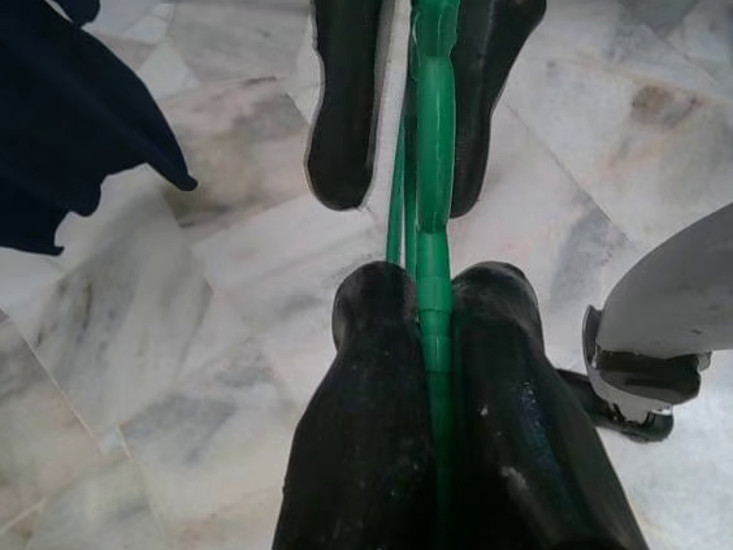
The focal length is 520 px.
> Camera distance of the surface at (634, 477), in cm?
69.2 centimetres
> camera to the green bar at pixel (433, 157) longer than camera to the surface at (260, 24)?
nope
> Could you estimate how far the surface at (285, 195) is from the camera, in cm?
93.2 centimetres
